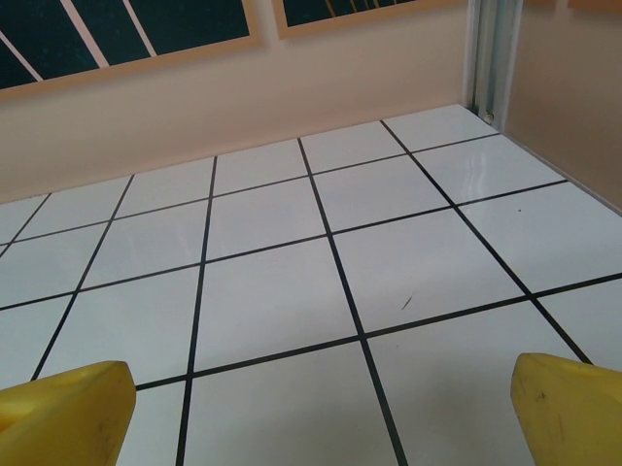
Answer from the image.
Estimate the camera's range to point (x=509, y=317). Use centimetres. 21.2 centimetres, roughly.
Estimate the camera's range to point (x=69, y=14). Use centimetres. 39.0 centimetres, roughly.
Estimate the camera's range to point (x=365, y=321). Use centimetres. 22.6 centimetres, roughly.
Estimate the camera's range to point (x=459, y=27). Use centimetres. 44.3 centimetres, roughly.
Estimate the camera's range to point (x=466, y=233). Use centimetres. 27.4 centimetres, roughly.
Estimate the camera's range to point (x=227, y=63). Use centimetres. 43.4 centimetres, roughly.
